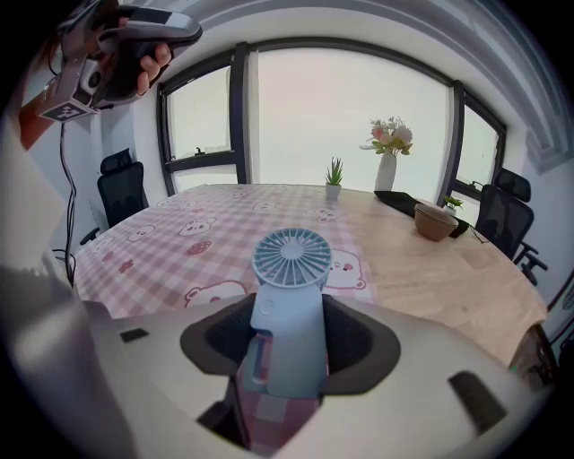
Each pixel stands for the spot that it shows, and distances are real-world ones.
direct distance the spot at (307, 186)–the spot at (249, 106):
803 millimetres
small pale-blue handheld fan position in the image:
(291, 261)
